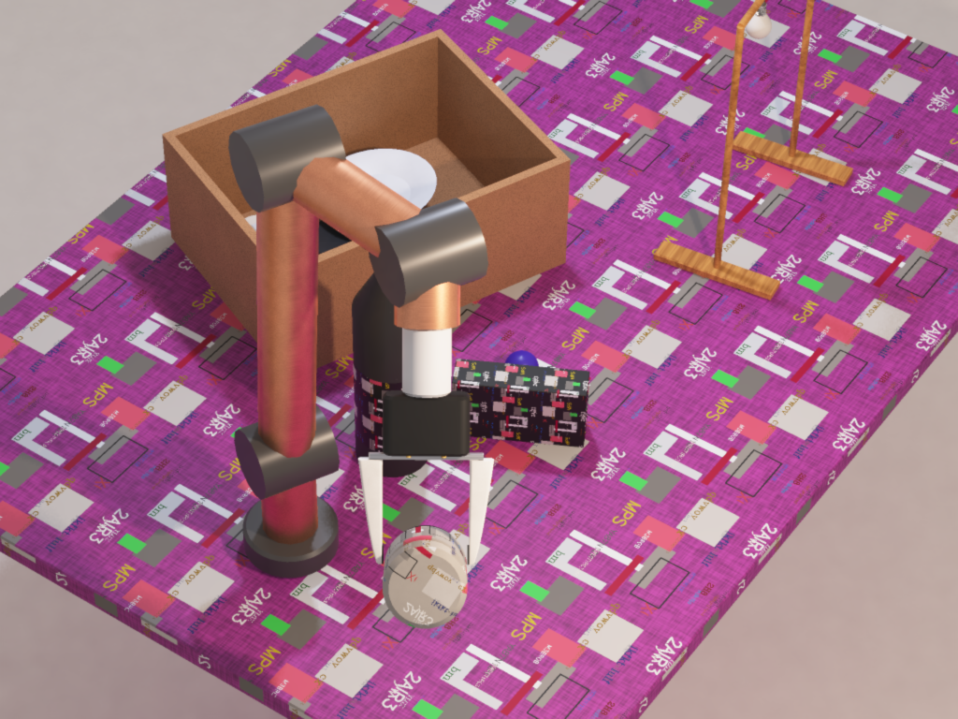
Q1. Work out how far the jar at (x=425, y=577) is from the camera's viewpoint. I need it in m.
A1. Close to 2.66 m.

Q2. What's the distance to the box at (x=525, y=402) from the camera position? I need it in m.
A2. Its depth is about 3.20 m.

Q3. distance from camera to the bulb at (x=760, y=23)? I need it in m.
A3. Its depth is about 3.24 m.

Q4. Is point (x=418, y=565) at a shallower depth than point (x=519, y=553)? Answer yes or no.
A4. yes

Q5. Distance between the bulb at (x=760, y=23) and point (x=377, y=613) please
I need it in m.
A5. Looks like 0.83 m.

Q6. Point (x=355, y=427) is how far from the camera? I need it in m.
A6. It's 3.20 m away.

